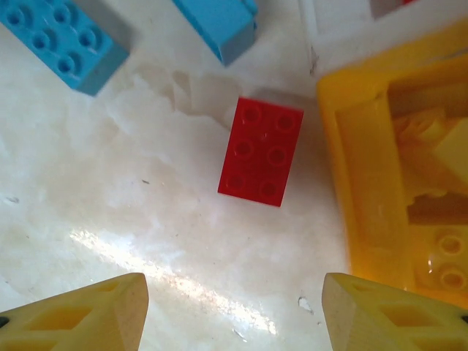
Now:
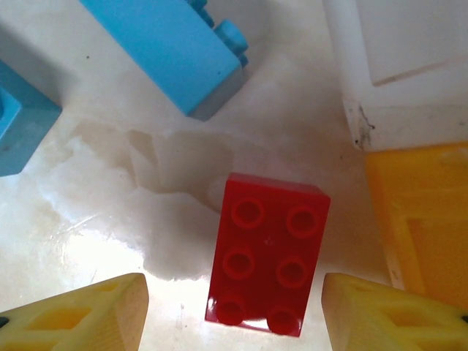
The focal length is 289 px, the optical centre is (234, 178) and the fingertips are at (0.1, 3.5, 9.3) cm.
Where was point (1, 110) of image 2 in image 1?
[100, 43]
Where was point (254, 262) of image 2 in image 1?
[253, 149]
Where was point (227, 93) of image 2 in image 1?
[242, 44]
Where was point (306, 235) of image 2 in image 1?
[287, 131]
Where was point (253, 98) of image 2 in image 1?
[258, 54]
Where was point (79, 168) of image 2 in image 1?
[136, 95]
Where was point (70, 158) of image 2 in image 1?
[131, 88]
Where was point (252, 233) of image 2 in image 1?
[253, 129]
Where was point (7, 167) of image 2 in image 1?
[90, 87]
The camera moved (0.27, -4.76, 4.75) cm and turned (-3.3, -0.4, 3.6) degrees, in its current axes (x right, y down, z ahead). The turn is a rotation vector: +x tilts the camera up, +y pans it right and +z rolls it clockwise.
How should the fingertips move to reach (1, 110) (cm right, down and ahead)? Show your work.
In image 1: (100, 43)
Lens distortion: small
With the camera's turn undone = (100, 43) rotated by (3.3, 0.4, -3.6) degrees = (90, 32)
Parallax in x = 90 - 1 = 89 px
Pixels from centre = 90 - 234 = -144 px
Depth = (focal length * move right - pixels from centre * move ahead) / parallax = (289 * 0.27 - (-144) * 4.75) / 89 = (78.03 - (-684)) / 89 = 762.03 / 89 = 8.6 cm
Right of the camera = (x - centre x) * depth / focal length = (1 - 234) * 8.6 / 289 = -6.9 cm
Down from the camera = (y - centre y) * depth / focal length = (110 - 178) * 8.6 / 289 = -2.0 cm
From the fingertips = (right, down, depth) - fingertips = (-6.9, -2.0, 8.6) - (0.1, 3.5, 9.3) = (-7.0, -5.5, -0.7) cm
Between the fingers? no
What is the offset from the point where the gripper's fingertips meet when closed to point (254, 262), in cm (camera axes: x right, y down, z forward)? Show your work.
In image 1: (253, 149)
Lens distortion: small
With the camera's turn undone = (253, 149) rotated by (3.3, 0.4, -3.6) degrees = (253, 131)
Parallax in y = 131 - 262 = -131 px
Pixels from centre = 131 - 178 = -47 px
Depth = (focal length * move down - pixels from centre * move ahead) / parallax = (289 * (-4.76) - (-47) * 4.75) / (-131) = (-1375.64 - (-223.25)) / (-131) = -1152.39 / (-131) = 8.8 cm
Right of the camera = (x - centre x) * depth / focal length = (254 - 234) * 8.8 / 289 = 0.6 cm
Down from the camera = (y - centre y) * depth / focal length = (262 - 178) * 8.8 / 289 = 2.6 cm
From the fingertips = (right, down, depth) - fingertips = (0.6, 2.6, 8.8) - (0.1, 3.5, 9.3) = (0.5, -0.9, -0.5) cm
Between the fingers? maybe
